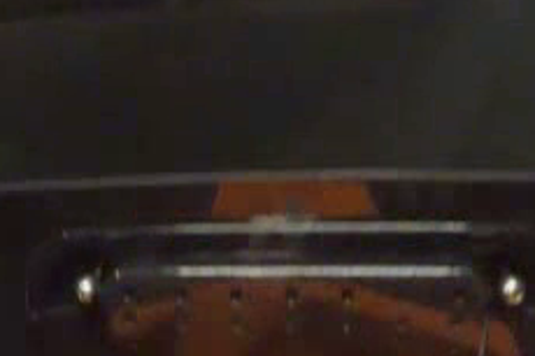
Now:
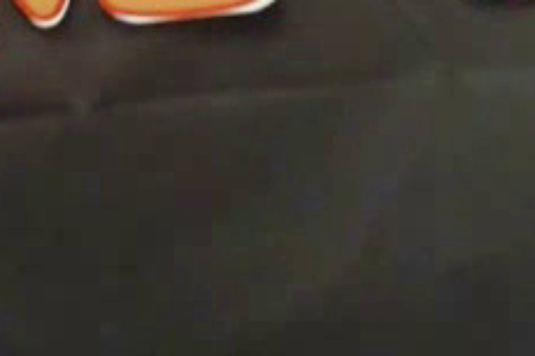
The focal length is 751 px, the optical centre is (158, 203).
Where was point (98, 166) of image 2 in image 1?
[188, 58]
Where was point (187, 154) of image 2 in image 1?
[274, 51]
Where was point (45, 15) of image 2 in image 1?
out of view
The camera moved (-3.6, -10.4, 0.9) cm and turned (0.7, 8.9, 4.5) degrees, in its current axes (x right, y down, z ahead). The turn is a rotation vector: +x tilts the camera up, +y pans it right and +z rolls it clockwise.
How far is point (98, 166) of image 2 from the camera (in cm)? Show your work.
Match in image 1: (188, 58)
Lens distortion: too large to triangulate
Depth by eye ≈ 66.7 cm
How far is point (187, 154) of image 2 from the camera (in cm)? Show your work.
Match in image 1: (274, 51)
Lens distortion: too large to triangulate
Depth by eye ≈ 66.2 cm
